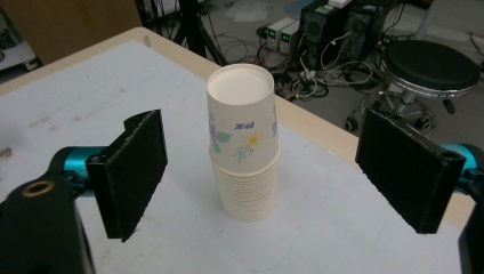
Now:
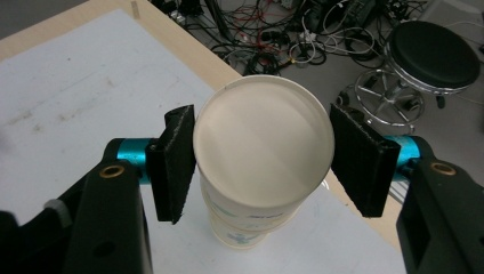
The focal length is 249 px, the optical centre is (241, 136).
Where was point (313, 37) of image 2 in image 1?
[313, 73]
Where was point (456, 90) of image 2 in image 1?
[461, 92]
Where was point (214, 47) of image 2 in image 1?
hidden
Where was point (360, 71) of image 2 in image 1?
[363, 98]
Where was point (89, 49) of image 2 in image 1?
[105, 68]
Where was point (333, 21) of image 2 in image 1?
[330, 59]
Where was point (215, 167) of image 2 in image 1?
moved
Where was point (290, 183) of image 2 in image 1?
moved
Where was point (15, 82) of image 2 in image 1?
[39, 96]
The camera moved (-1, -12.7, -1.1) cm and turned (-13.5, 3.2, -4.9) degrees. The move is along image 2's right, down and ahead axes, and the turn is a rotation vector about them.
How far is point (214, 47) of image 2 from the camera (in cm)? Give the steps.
Match in image 1: hidden, so can't triangulate
Estimated depth ≈ 140.4 cm
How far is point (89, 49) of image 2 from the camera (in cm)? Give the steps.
Match in image 1: (105, 68)
Lens distortion: small
Without the rotation = (105, 68) rotated by (13.5, -3.2, 4.9) degrees = (80, -19)
Disparity in y = -19 - 49 = -68 px
Pixels from centre = -19 - 136 = -155 px
Depth = (focal length × move down - pixels from centre × move ahead) / disparity = (249 × (-12.7) - (-155) × (-1.1)) / (-68) = (-3162.3 - 170.5) / (-68) = -3332.8 / (-68) = 49.0 cm
